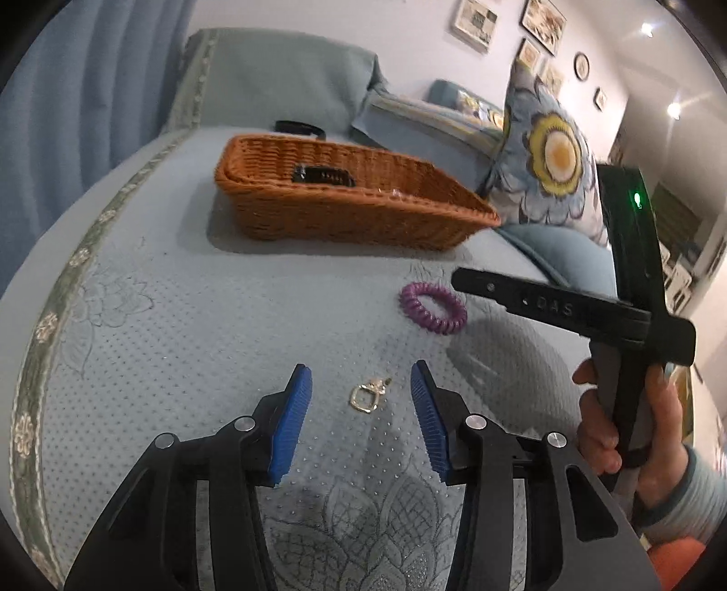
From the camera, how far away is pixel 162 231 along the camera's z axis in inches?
8.17

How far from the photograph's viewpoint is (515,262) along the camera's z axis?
0.393 m

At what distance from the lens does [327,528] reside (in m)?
0.090

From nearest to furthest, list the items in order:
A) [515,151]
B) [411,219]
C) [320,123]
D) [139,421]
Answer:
[139,421]
[411,219]
[515,151]
[320,123]

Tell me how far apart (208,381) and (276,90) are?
1102mm

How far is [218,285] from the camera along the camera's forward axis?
17.8cm

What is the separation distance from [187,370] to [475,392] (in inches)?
6.86

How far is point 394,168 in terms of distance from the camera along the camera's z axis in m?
0.375

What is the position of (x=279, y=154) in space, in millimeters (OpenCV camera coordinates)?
(-106, -186, 310)

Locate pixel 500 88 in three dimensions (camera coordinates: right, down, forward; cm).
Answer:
(86.4, -133.6, 122.5)

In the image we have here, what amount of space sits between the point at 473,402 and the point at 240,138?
0.347 metres

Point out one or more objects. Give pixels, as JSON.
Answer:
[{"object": "small gold ring", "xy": [367, 397]}]

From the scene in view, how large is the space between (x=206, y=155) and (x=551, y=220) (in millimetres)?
708

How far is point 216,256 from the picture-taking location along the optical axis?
7.86 inches

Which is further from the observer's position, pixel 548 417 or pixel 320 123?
pixel 320 123

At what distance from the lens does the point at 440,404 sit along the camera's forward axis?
88 mm

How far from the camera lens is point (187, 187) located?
0.284 meters

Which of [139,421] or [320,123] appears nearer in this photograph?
[139,421]
